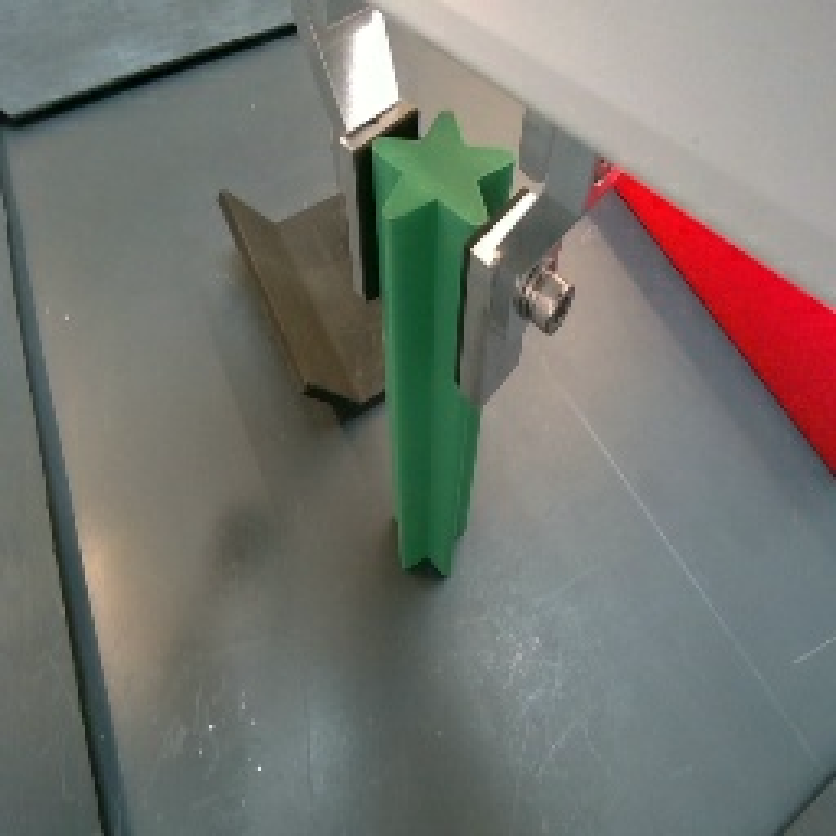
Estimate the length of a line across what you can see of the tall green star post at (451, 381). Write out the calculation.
Real size ≈ 14.2 cm
Opposite edges: (440, 119), (459, 536)
Size in the image = √((459 − 440)² + (536 − 119)²) = 417 px
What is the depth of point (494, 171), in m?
0.128
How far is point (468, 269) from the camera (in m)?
0.111
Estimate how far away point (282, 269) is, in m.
0.286
